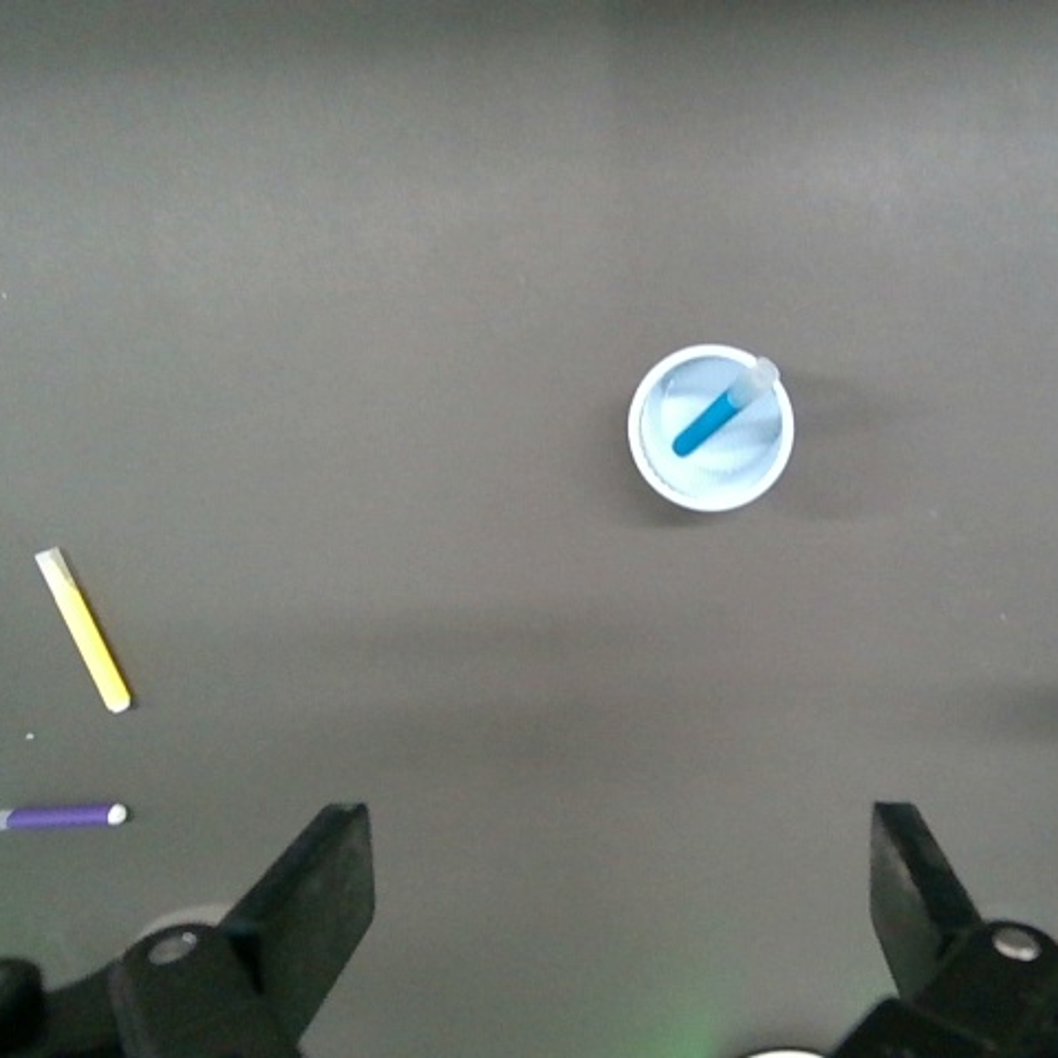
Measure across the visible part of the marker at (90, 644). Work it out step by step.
Real size ~ 13.1 cm
Edges: (46, 552), (122, 709)
Apparent size = sqrt((122 - 46)**2 + (709 - 552)**2) = 174 px
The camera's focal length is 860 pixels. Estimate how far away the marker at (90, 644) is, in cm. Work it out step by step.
Depth = focal length * real size / apparent size = 860 * 13.1 / 174 = 64.7 cm
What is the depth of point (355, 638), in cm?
62.6
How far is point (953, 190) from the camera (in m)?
0.521
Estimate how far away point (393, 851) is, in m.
0.661
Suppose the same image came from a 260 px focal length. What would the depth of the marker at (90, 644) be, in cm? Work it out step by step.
Depth = focal length * real size / apparent size = 260 * 13.1 / 174 = 19.6 cm
